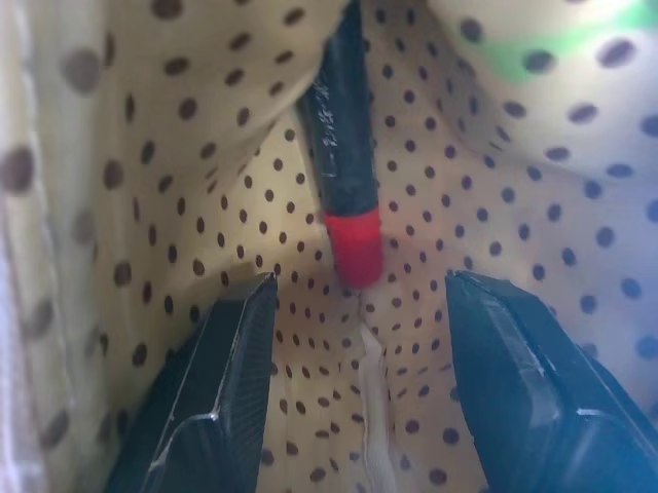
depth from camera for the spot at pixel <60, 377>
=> roughly 4.8 centimetres
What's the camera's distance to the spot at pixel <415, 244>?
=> roughly 12.6 centimetres
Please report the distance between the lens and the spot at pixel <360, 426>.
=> roughly 11.9 centimetres
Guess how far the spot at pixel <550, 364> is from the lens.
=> roughly 6.2 centimetres
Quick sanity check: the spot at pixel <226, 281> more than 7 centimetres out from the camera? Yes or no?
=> yes
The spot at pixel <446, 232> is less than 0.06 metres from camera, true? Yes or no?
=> no
